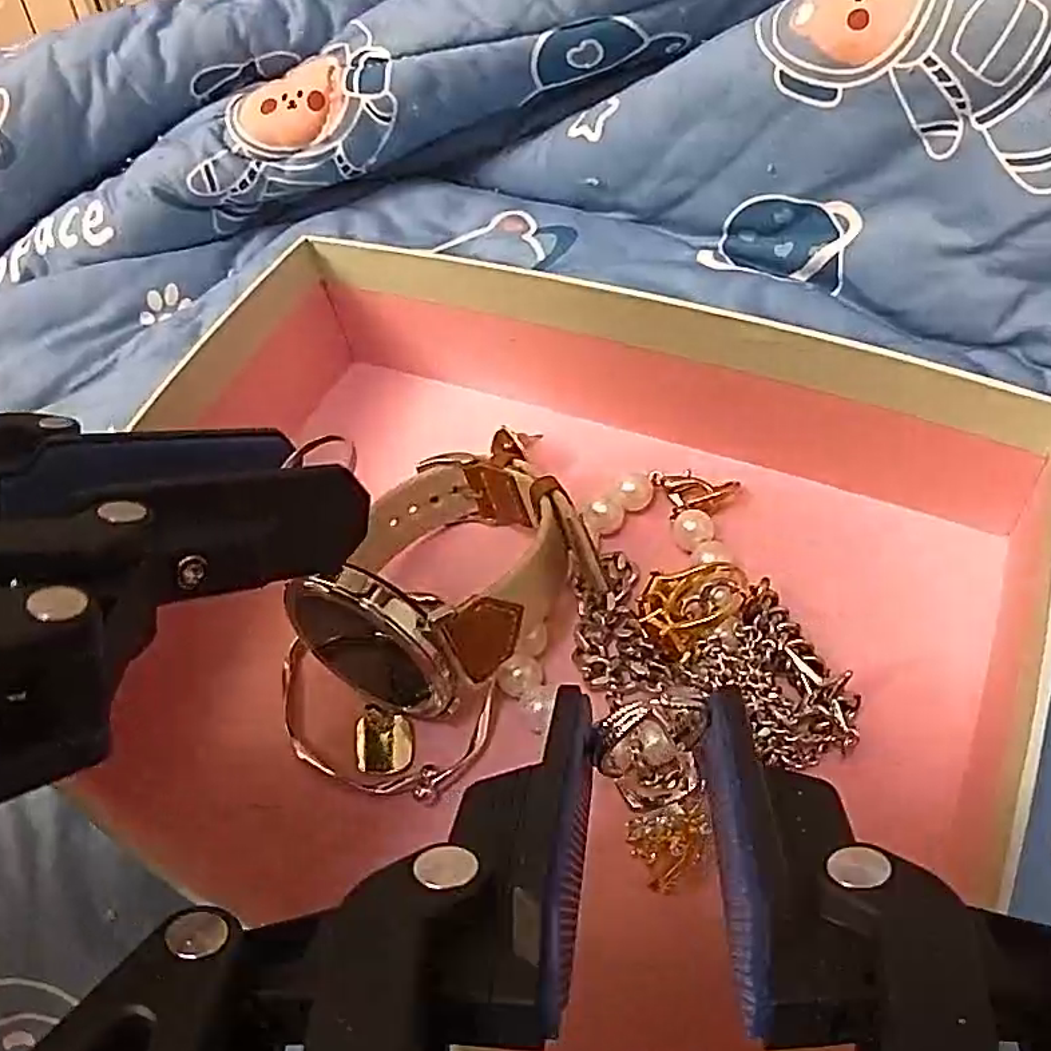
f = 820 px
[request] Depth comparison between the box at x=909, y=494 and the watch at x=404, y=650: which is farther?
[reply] The box is further.
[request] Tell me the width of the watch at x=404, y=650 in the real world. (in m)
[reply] I'd estimate 0.064m.
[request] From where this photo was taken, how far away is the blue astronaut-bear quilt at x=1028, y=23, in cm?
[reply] That's 16.9cm.
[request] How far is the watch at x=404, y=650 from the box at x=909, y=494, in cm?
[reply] Around 12.2cm.
